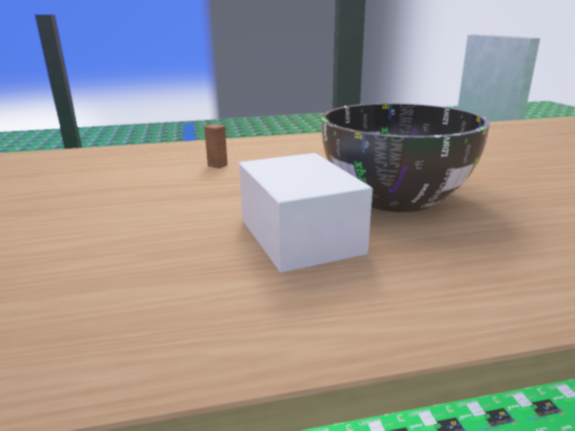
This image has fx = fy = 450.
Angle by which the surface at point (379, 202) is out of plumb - 44 degrees
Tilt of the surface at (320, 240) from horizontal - 90 degrees
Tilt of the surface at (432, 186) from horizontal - 65 degrees
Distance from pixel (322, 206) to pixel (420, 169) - 0.113 m
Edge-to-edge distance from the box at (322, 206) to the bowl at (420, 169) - 0.014 m
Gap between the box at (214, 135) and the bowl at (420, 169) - 0.156 m
